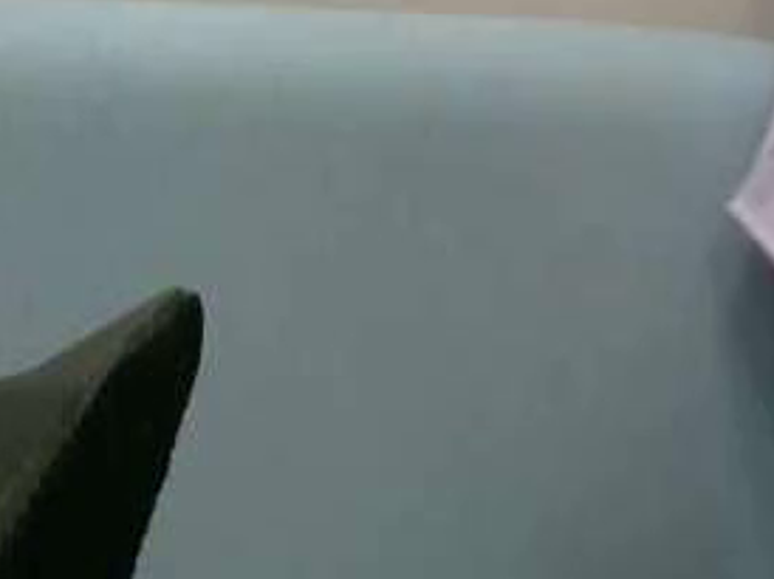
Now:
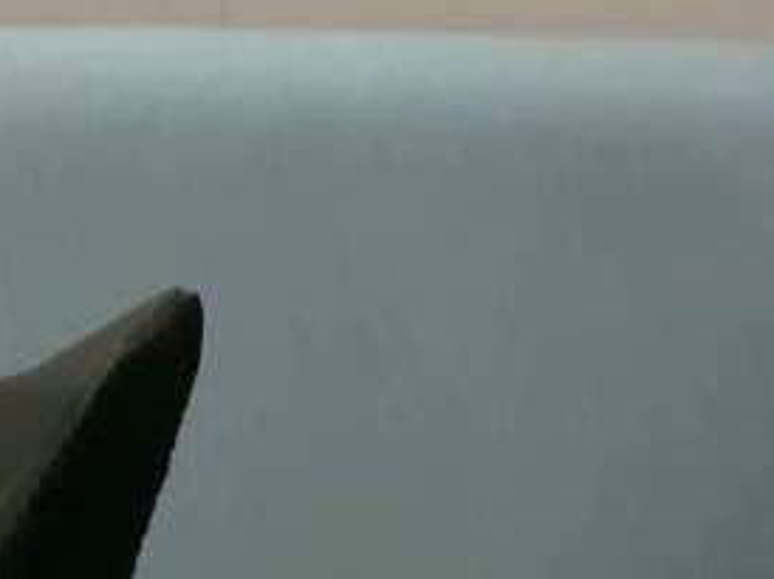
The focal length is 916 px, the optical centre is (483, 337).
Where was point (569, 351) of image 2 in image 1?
[380, 333]
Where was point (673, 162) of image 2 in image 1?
[484, 143]
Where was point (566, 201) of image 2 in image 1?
[374, 182]
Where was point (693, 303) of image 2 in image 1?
[506, 284]
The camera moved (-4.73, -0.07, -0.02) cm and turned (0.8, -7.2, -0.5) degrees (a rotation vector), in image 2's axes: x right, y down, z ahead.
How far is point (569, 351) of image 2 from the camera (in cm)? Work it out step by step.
Same point in image 1: (380, 333)
Lens distortion: small
With the camera's turn undone = (380, 333) rotated by (-0.8, 7.2, 0.5) degrees = (496, 345)
Disparity in x = 496 − 569 = -73 px
Pixels from centre = 496 − 483 = 13 px
Depth = (focal length × move right − pixels from centre × move ahead) / disparity = (916 × (-4.73) − 13 × (-0.02)) / (-73) = (-4332.68 − (-0.26)) / (-73) = -4332.42 / (-73) = 59.3 cm
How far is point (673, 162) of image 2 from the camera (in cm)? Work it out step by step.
Same point in image 1: (484, 143)
Lens distortion: small, but non-square pixels can throw off triangulation
Depth by eye ≈ 59.8 cm
